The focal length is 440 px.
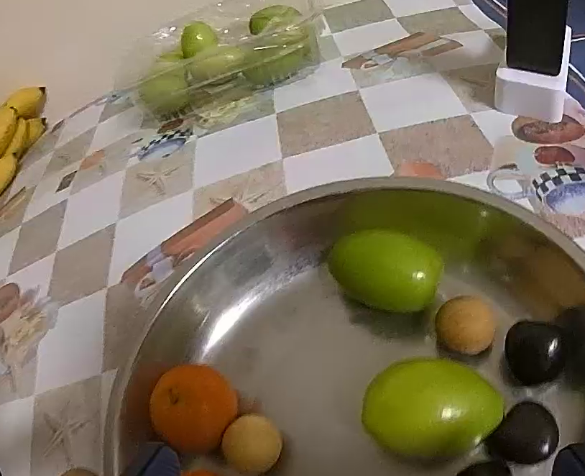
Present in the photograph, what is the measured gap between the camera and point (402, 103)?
30.6cm

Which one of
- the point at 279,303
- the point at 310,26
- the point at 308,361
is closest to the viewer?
the point at 308,361

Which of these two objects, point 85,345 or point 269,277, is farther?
point 85,345

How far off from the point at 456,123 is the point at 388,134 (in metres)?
0.047

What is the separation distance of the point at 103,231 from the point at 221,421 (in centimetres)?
20.2

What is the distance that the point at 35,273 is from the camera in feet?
1.066

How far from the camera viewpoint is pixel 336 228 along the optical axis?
0.745 feet

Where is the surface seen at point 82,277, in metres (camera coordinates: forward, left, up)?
(0.297, 0.155, -0.023)

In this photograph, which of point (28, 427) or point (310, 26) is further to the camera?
point (310, 26)

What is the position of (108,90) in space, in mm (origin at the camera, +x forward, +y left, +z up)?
(503, 235, 193)

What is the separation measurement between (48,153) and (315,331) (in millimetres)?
424

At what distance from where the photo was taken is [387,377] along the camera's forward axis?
0.505 feet

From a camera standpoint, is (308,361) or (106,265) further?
(106,265)

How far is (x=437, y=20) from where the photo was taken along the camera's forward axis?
0.381 m

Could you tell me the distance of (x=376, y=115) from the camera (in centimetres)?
30.5

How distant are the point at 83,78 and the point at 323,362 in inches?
18.84

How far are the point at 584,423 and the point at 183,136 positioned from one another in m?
0.346

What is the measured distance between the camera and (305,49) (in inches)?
13.80

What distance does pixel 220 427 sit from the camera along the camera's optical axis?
0.175 metres

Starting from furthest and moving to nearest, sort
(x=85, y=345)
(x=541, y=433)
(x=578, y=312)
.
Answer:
1. (x=85, y=345)
2. (x=578, y=312)
3. (x=541, y=433)

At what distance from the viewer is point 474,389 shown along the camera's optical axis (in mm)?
142

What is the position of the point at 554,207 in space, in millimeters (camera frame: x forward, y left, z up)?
(214, -143, 22)

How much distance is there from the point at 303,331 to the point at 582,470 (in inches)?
6.06
